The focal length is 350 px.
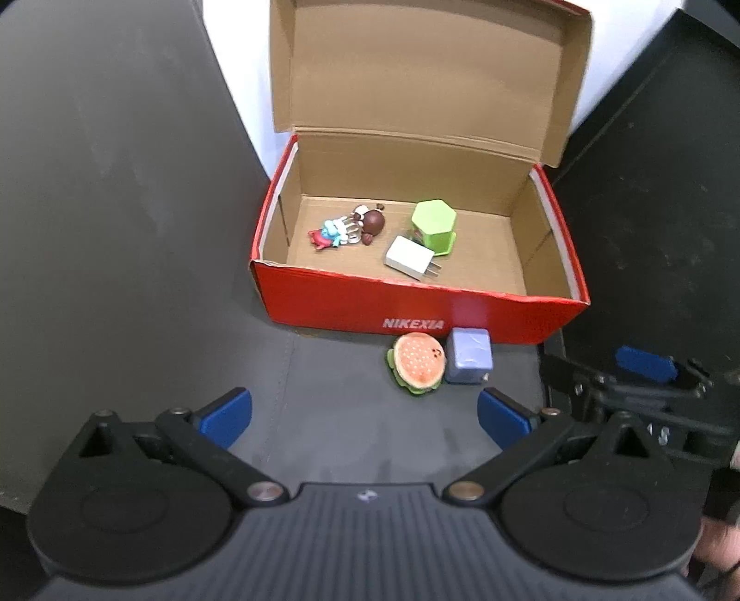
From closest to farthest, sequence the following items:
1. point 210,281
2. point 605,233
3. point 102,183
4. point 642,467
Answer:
1. point 642,467
2. point 102,183
3. point 210,281
4. point 605,233

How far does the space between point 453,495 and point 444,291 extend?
9.03 inches

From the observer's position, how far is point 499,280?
42.0 cm

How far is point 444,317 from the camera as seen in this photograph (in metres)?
0.32

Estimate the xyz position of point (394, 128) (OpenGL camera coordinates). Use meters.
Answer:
(0.024, 0.215, -0.368)

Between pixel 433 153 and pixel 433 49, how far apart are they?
0.14 m

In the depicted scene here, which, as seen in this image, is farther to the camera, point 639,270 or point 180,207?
point 639,270

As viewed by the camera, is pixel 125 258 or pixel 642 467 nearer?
pixel 642 467

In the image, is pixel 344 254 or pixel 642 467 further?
pixel 344 254

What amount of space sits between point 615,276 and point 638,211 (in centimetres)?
8.4

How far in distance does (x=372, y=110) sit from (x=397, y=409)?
33.6 centimetres

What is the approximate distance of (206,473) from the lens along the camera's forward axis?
0.221ft

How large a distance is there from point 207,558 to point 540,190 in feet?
1.50

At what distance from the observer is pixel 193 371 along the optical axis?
26.3 centimetres

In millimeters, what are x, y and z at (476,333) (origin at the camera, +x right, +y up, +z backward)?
(104, -24, -335)

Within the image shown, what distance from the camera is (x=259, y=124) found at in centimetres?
38.1

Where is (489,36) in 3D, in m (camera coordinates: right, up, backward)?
(0.130, 0.308, -0.278)

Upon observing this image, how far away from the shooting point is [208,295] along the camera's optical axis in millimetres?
286

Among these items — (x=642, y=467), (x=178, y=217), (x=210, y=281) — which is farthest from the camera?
(x=210, y=281)

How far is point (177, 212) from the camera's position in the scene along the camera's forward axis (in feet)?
0.78

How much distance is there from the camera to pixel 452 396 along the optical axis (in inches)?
13.78

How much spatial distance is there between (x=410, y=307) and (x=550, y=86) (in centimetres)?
32.6

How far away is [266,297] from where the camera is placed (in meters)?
0.31
